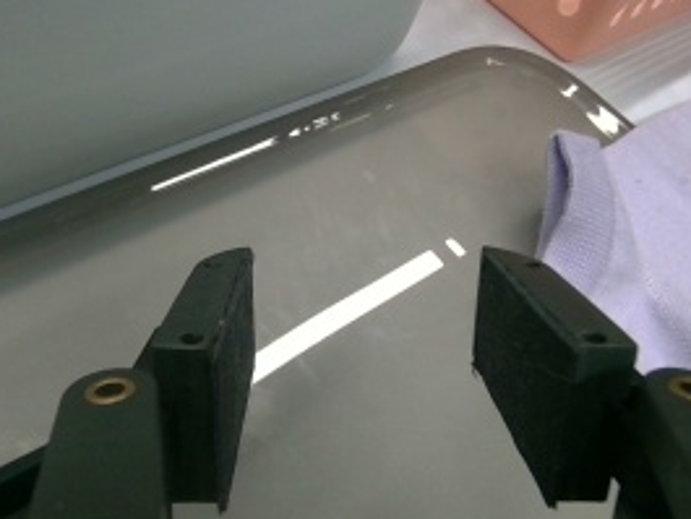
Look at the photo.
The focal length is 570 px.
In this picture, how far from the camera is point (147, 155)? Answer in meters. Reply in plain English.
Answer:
Looking through the camera, point (147, 155) is about 0.161 meters away.
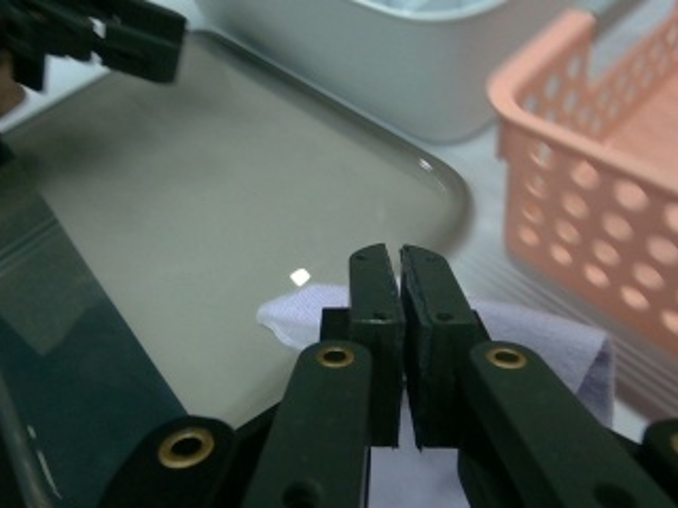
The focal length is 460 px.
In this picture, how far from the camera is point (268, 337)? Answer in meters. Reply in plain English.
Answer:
Looking through the camera, point (268, 337) is about 0.208 meters away.
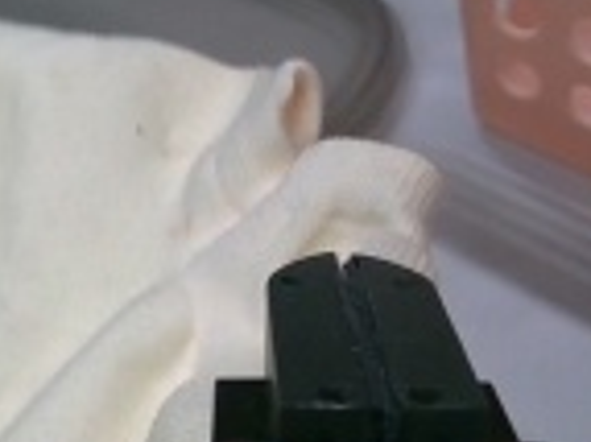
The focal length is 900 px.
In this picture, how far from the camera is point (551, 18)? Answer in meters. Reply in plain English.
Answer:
Looking through the camera, point (551, 18) is about 0.153 meters away.
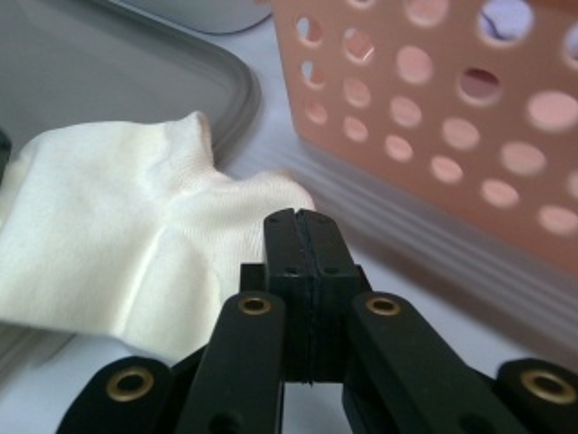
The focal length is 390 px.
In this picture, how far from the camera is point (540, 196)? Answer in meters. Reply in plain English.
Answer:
Looking through the camera, point (540, 196) is about 0.100 meters away.
